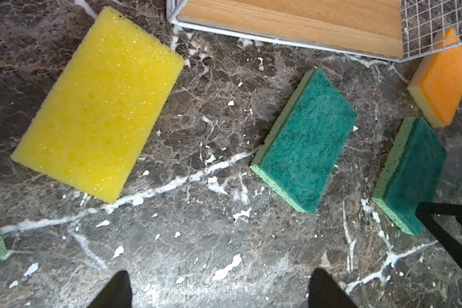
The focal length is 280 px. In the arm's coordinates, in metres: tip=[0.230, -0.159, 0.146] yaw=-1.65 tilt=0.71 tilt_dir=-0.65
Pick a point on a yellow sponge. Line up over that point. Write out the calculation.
Yellow sponge: at (89, 131)
Spot straight below the gripper: (138, 214)
Error right in the image ≈ -0.039 m
Error up in the image ≈ 0.057 m
Image right, in the arm's axes = (cos(yaw), sin(yaw)) = (cos(-1.65), sin(-1.65)) = (-0.079, -0.997)
Image up, in the arm's axes = (-sin(yaw), cos(yaw)) = (0.997, -0.079)
Move = error right * image right + error up * image up = -0.039 * (-0.079, -0.997) + 0.057 * (0.997, -0.079) = (0.060, 0.034) m
New position = tip + move = (0.230, -0.159) + (0.060, 0.034) = (0.290, -0.125) m
Distance to move = sqrt(0.060^2 + 0.034^2) = 0.069 m
Lined up to begin with (within 0.02 m)? 0.069 >= 0.02, so no
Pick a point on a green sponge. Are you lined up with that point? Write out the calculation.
Green sponge: at (299, 152)
Spot straight below the gripper: (138, 214)
Error right in the image ≈ 0.141 m
Error up in the image ≈ 0.045 m
Image right, in the arm's axes = (cos(yaw), sin(yaw)) = (cos(-1.65), sin(-1.65)) = (-0.079, -0.997)
Image up, in the arm's axes = (-sin(yaw), cos(yaw)) = (0.997, -0.079)
Move = error right * image right + error up * image up = 0.141 * (-0.079, -0.997) + 0.045 * (0.997, -0.079) = (0.034, -0.144) m
New position = tip + move = (0.230, -0.159) + (0.034, -0.144) = (0.264, -0.303) m
Distance to move = sqrt(0.034^2 + (-0.144)^2) = 0.148 m
Lined up (within 0.02 m)? 0.148 >= 0.02, so no
